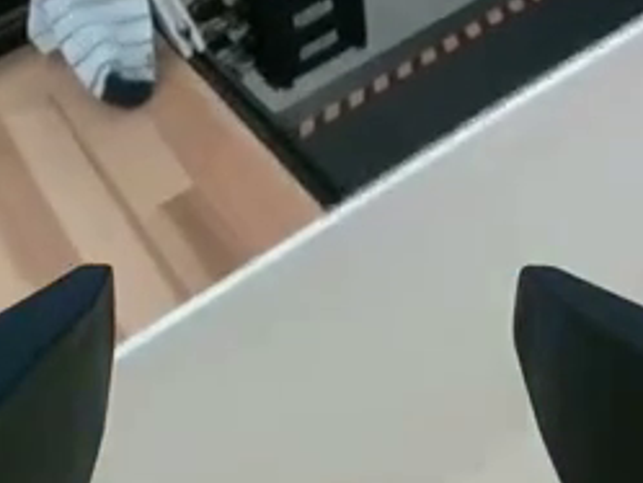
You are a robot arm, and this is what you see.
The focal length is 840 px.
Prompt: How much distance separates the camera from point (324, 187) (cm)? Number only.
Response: 53.2

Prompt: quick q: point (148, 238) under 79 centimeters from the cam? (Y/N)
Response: Y

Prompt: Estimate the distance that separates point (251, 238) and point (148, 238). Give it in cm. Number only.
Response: 6.7

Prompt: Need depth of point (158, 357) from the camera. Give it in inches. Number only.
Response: 8.3

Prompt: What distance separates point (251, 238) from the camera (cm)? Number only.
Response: 51.5

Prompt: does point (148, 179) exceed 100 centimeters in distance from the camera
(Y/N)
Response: N

